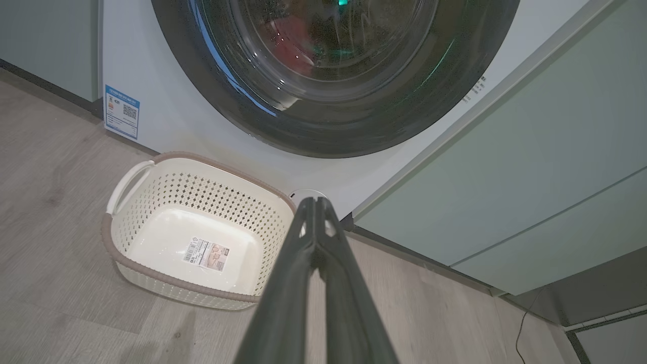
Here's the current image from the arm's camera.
Question: Can you tell how far the spot at <319, 167> is from the camera?
(1) 2542 mm
(2) 547 mm
(3) 254 mm
(4) 1179 mm
Answer: 2

Question: Give the depth of the spot at <460, 236> relative to the camera.
(1) 1341 mm
(2) 706 mm
Answer: 2

Question: Which is nearest the camera out of the spot at <390, 35> and the spot at <192, 117>?
(1) the spot at <390, 35>
(2) the spot at <192, 117>
Answer: 1

Question: The spot at <243, 135> — depth?
(1) 508 mm
(2) 308 mm
Answer: 1

